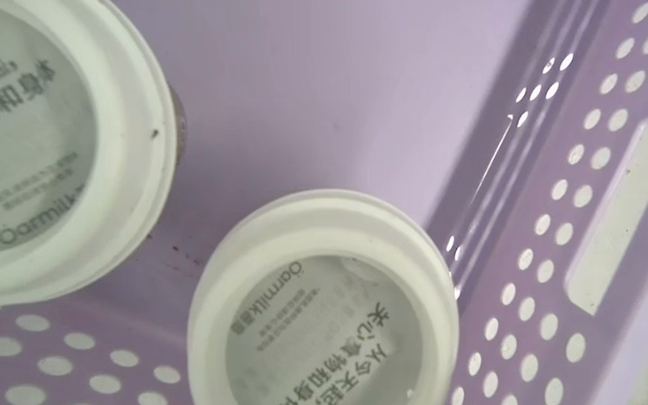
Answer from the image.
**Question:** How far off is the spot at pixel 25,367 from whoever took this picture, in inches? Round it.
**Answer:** Its depth is about 6 inches.

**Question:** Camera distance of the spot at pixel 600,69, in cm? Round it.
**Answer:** Depth: 18 centimetres.

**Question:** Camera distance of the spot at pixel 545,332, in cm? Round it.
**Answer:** 16 centimetres or so.

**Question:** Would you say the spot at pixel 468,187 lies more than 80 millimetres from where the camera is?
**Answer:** yes

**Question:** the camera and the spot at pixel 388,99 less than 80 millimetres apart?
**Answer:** no

